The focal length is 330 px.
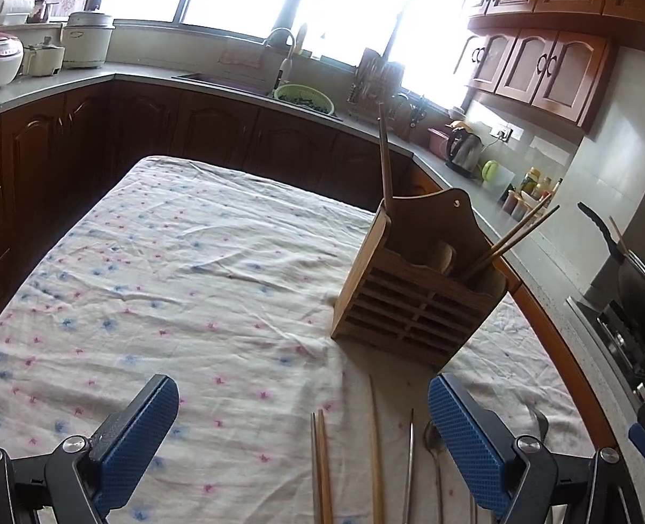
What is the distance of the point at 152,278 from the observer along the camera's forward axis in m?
0.31

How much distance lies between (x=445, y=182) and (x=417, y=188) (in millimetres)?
210

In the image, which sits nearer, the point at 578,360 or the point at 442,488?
the point at 442,488

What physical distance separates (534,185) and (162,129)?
1700 mm

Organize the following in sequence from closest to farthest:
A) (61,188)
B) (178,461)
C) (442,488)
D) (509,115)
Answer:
(178,461) < (442,488) < (61,188) < (509,115)

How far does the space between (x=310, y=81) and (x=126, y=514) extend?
1.96 metres

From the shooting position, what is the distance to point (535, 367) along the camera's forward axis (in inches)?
17.61

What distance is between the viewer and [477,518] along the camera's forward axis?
209mm

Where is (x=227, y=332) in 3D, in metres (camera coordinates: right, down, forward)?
(-0.089, 0.066, 0.297)

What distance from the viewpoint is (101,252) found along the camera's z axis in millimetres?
312

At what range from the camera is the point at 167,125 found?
126.5 centimetres

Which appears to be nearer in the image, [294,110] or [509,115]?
[294,110]

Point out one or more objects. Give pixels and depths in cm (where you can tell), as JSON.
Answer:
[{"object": "sink", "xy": [261, 90]}, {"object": "floral tablecloth", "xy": [187, 275], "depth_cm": 33.8}, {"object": "wooden utensil holder", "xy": [415, 283], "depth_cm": 30.3}, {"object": "single wooden chopstick", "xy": [376, 494], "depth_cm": 21.2}]

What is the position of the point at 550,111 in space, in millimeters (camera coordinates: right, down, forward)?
(880, -588, 951)

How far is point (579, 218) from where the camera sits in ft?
2.75

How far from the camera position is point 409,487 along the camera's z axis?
223mm

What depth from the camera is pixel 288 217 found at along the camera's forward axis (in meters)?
0.53

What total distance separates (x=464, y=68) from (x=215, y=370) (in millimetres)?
2057
